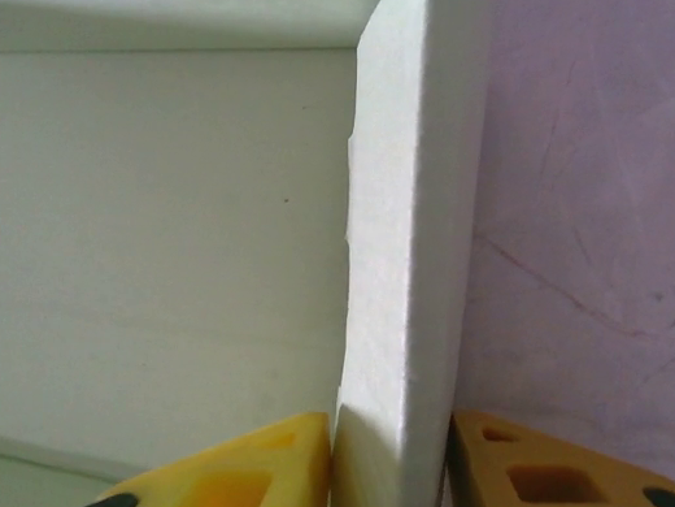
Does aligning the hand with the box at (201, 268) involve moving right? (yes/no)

no

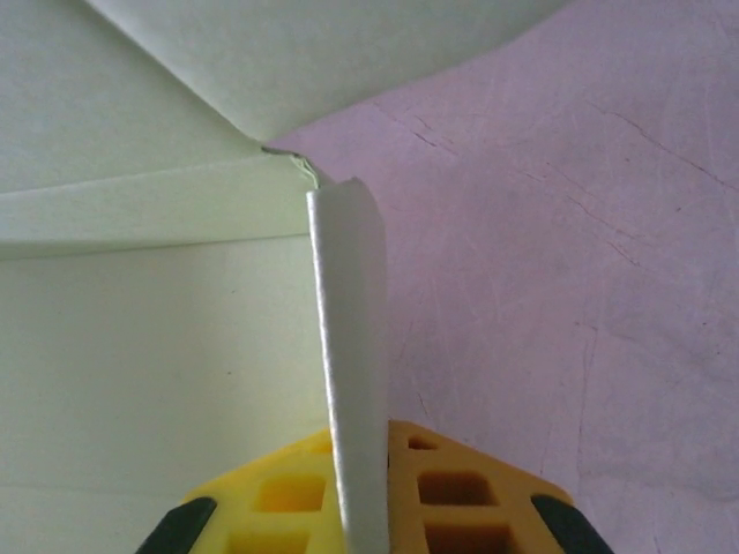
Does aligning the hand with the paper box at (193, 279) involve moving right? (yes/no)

no

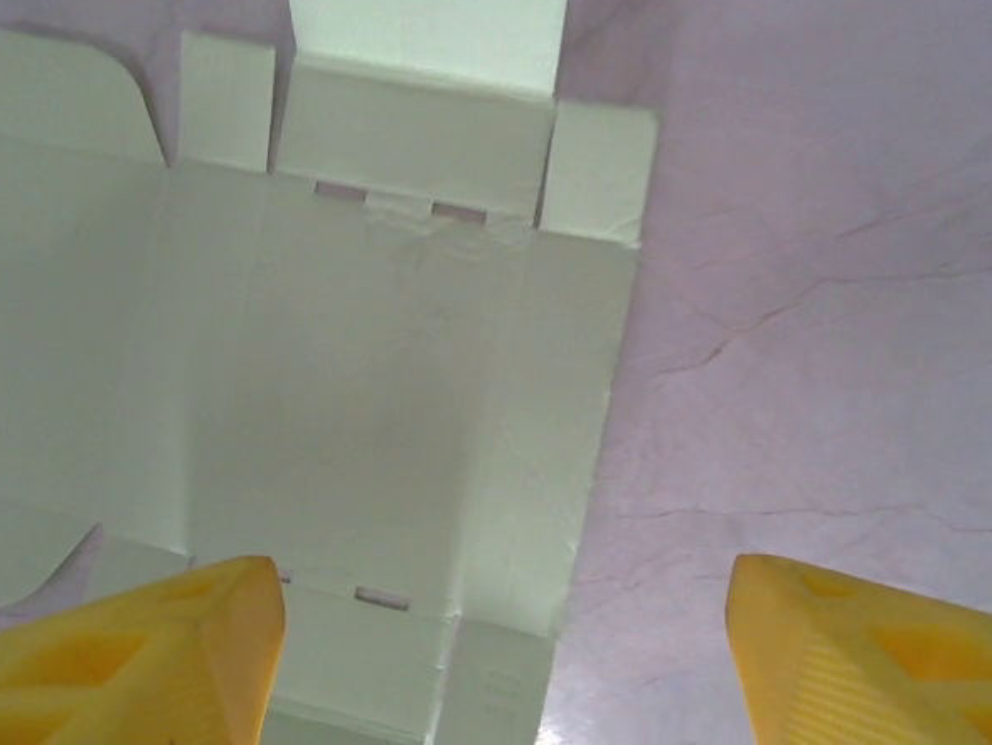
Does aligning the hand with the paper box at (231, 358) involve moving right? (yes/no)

no

